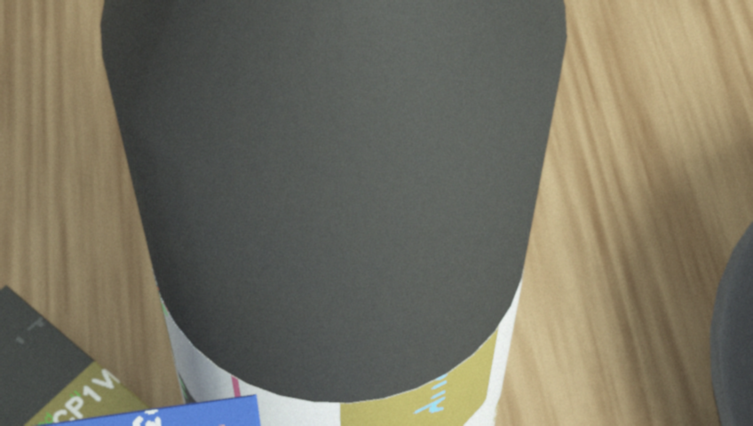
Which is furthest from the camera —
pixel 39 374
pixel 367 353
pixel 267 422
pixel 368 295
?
pixel 39 374

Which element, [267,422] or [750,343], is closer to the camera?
[267,422]

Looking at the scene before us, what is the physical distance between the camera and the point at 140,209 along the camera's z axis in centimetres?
29.4

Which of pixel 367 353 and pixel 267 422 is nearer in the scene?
pixel 367 353

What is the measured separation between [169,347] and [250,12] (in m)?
0.277

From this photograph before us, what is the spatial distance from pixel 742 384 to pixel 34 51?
0.975 ft

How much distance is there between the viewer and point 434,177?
24.7 centimetres

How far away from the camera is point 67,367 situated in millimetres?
455

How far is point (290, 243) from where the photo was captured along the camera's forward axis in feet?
0.843

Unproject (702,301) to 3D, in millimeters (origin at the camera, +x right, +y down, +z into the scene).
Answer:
(115, 31, 504)

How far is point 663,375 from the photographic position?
1.602ft

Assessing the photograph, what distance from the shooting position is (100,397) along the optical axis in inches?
17.70

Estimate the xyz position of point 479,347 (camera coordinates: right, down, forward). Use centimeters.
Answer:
(2.3, 3.0, 31.9)

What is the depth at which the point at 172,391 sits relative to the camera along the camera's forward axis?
19.02 inches

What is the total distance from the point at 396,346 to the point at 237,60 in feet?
0.269

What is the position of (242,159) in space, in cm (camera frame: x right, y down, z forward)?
(-2.3, -0.9, 24.5)

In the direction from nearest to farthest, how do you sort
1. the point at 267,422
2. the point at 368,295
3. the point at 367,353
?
the point at 368,295
the point at 367,353
the point at 267,422

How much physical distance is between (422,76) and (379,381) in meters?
0.089

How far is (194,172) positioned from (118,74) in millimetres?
24

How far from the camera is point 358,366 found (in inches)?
11.72

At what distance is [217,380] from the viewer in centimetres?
32.3
